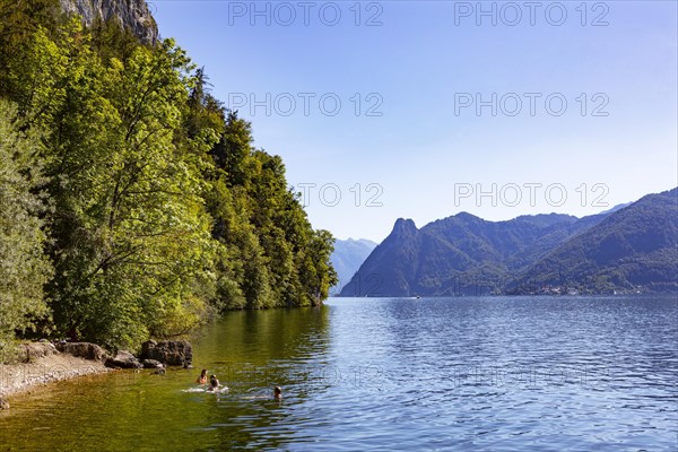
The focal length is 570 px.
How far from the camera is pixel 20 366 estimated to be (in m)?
31.9

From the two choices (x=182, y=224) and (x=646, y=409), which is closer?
(x=646, y=409)

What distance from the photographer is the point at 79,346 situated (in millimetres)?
37344

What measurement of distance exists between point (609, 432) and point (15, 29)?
197 ft

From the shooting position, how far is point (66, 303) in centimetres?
3788

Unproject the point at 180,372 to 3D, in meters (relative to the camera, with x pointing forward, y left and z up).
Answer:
(38.97, 10.92, -10.06)

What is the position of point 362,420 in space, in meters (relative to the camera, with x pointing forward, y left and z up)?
(27.61, -1.13, -9.50)

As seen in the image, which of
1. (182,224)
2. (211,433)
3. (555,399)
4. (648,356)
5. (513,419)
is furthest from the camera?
(648,356)

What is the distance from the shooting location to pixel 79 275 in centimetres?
3819

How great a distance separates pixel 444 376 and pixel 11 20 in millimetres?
53577

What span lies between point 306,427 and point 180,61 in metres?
28.9

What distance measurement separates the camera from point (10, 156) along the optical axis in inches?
1129

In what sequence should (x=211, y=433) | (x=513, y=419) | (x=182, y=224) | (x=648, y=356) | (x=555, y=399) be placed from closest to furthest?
(x=211, y=433) → (x=513, y=419) → (x=555, y=399) → (x=182, y=224) → (x=648, y=356)

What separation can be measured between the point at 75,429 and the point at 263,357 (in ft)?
87.1

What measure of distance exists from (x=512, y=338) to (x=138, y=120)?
57.9 m

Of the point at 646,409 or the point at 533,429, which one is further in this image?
the point at 646,409

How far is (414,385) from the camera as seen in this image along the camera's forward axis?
38.6 m

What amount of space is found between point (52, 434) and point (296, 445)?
9503 millimetres

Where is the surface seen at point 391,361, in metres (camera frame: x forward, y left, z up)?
(51.97, -4.82, -12.38)

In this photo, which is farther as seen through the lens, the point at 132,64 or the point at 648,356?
the point at 648,356

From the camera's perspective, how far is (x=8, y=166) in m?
28.1

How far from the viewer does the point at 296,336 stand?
69.4 metres

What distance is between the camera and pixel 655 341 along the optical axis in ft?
243
